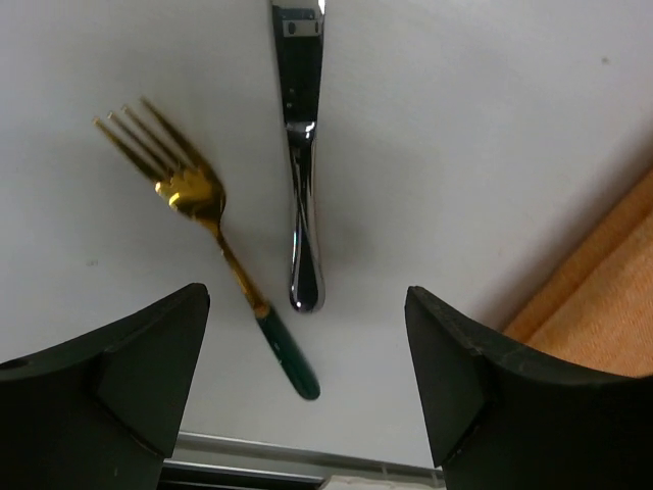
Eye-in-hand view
end effector approach offset of the knife: 5.0 centimetres
fingertip proximity the dark green handle or the gold fork: The gold fork
